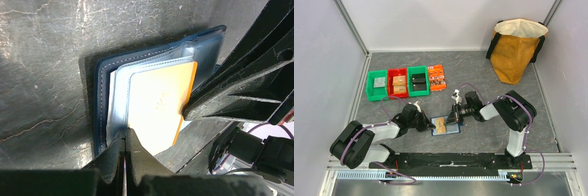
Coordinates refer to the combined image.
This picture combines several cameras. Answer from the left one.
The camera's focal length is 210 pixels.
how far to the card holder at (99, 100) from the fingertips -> ~0.04 m
